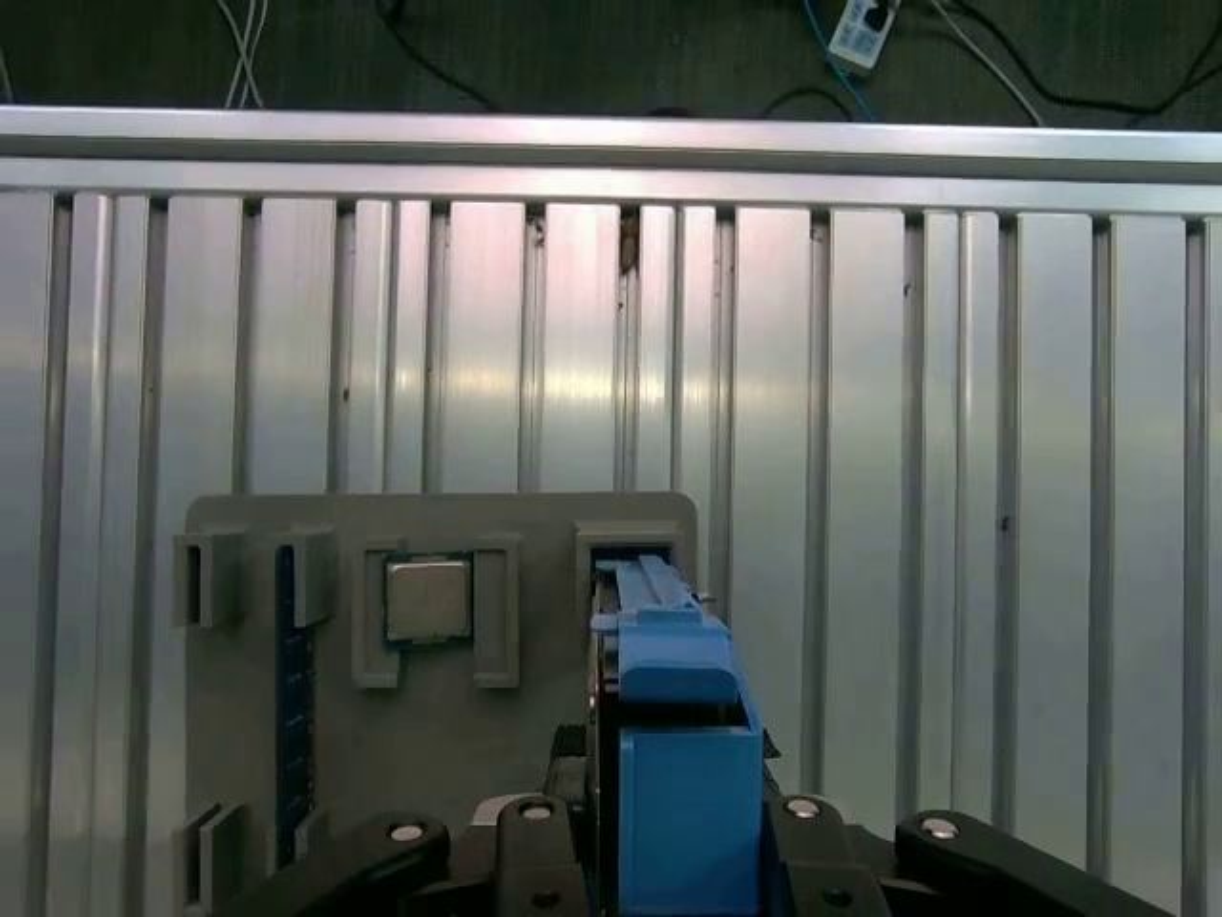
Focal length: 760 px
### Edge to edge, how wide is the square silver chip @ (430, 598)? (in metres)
0.032

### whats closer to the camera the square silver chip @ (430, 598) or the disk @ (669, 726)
disk

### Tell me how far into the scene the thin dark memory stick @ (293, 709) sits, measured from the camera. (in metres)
0.287

